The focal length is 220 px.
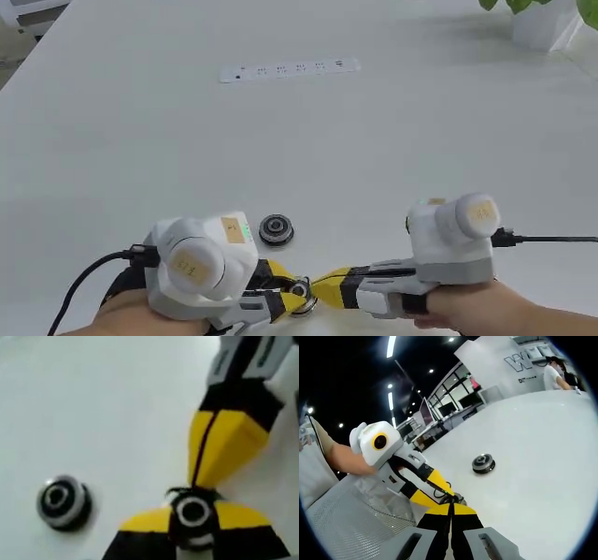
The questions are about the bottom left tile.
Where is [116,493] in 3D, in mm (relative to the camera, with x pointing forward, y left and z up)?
(172, 26, -35)

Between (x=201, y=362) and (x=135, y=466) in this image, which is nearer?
(x=135, y=466)

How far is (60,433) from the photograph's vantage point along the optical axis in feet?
0.754

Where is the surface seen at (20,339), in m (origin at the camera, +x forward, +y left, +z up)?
(0.552, 0.415, 0.300)

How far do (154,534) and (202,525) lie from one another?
45 mm

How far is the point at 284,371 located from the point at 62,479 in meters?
0.168

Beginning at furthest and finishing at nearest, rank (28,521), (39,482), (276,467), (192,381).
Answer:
1. (192,381)
2. (39,482)
3. (28,521)
4. (276,467)

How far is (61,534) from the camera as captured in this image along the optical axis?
15.8cm

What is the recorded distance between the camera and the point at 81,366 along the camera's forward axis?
31.9cm

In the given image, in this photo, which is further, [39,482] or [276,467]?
[39,482]

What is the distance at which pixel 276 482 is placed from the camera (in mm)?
143

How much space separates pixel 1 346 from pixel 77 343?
445 mm

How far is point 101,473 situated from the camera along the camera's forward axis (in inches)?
7.34

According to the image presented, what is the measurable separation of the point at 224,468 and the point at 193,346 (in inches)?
8.99

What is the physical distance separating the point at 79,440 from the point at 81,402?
6.0cm

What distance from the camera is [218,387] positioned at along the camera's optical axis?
0.468 feet

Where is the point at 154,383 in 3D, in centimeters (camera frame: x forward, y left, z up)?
(24.7, -0.5, 7.2)

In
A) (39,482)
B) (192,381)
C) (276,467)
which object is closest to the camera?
(276,467)

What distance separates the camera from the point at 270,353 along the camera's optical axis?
10.4cm

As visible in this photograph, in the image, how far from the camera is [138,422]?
0.700 ft

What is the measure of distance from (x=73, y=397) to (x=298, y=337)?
250 millimetres

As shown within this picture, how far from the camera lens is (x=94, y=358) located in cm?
32.6

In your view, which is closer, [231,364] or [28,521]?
[231,364]
